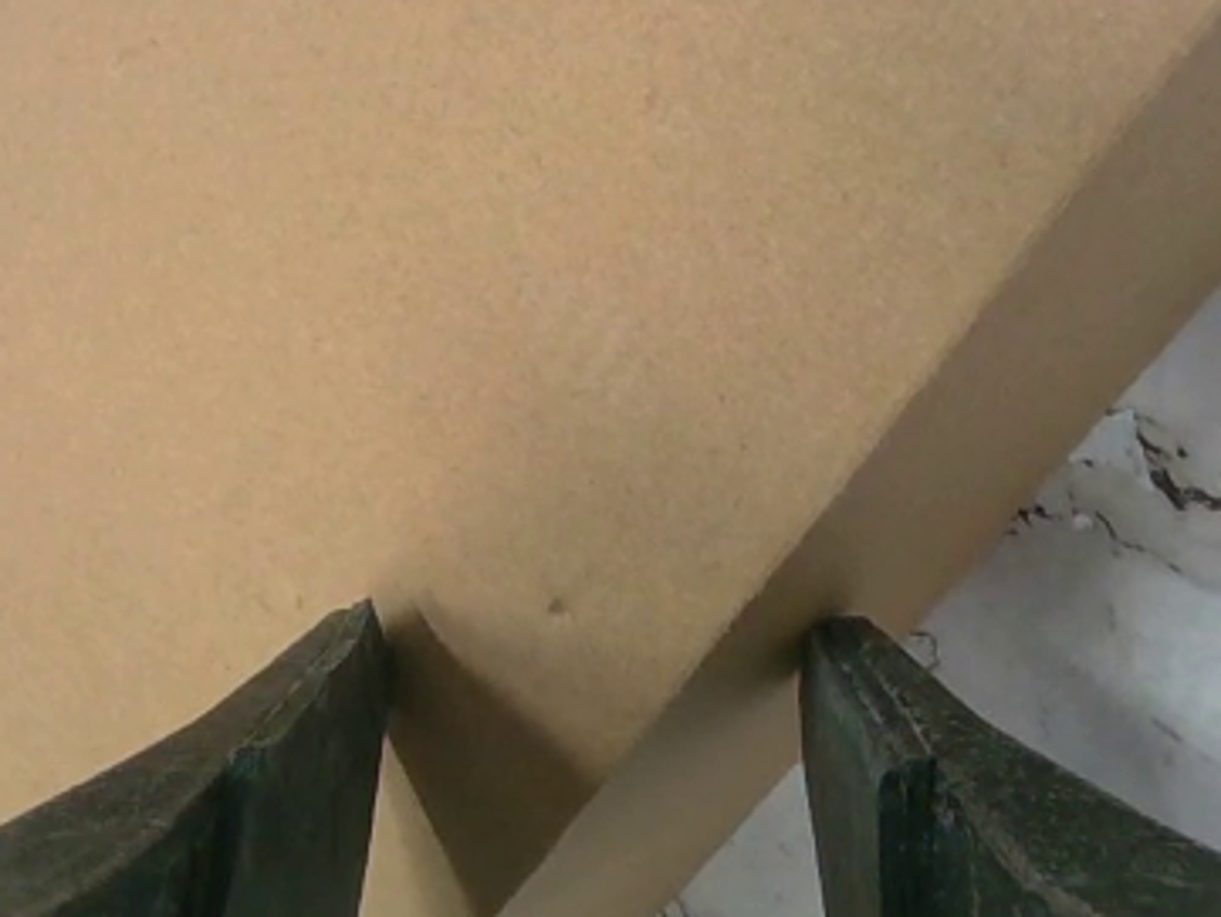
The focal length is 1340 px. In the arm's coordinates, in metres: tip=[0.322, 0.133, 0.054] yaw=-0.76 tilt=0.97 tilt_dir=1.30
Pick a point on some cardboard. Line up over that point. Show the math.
Cardboard: at (553, 153)
Spot straight below the gripper: (598, 636)
Gap right in the picture ≈ 0.007 m, after correcting for the viewing angle (in raw pixels, the point is left of the landing spot)
Gap up in the picture ≈ 0.051 m
Picture right, in the arm's axes = (cos(yaw), sin(yaw)) = (cos(-0.76), sin(-0.76)) = (0.725, -0.689)
Picture up, in the arm's axes = (-sin(yaw), cos(yaw)) = (0.689, 0.725)
Move = gap right × picture right + gap up × picture up = 0.007 × (0.725, -0.689) + 0.051 × (0.689, 0.725) = (0.040, 0.032) m
Target = tip + move = (0.322, 0.133) + (0.040, 0.032) = (0.362, 0.165) m
Distance to move = √(0.040² + 0.032²) = 0.051 m
Already lined up (within 0.02 m)? 0.051 ≥ 0.02, so no
